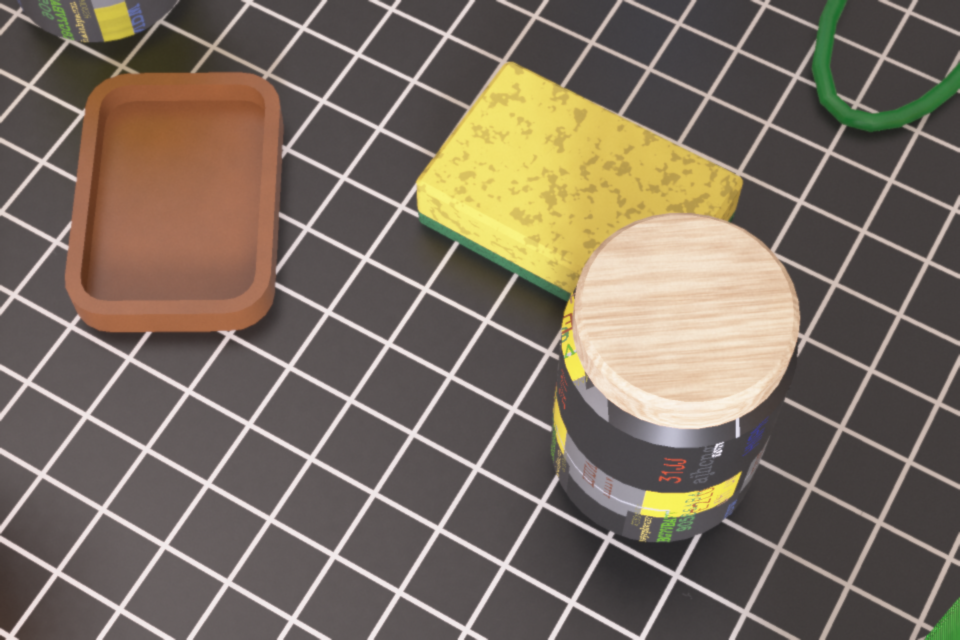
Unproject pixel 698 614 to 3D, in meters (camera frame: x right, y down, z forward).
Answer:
(0.069, 0.092, 0.514)

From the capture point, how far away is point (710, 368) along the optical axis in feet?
1.442

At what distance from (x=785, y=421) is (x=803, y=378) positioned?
0.017 meters

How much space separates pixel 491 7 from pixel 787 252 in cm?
14.9

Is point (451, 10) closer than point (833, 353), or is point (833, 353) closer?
point (833, 353)

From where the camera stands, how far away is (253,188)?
0.582 m

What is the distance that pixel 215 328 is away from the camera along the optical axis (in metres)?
0.558

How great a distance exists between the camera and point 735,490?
50.0cm

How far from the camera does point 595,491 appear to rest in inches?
19.73

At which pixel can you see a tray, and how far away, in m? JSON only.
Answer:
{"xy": [176, 203], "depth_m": 0.579}

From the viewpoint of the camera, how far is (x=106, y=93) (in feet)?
1.932

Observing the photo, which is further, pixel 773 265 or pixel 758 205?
pixel 758 205

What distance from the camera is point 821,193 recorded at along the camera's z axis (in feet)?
1.921

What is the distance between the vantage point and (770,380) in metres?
0.440

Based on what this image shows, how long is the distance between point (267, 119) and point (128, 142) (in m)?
0.052

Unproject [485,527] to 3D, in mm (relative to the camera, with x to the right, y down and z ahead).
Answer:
(2, 67, 527)

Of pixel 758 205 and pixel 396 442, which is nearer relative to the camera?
pixel 396 442

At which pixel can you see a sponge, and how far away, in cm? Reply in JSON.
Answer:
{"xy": [557, 179], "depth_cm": 55.8}

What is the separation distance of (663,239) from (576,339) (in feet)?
0.123
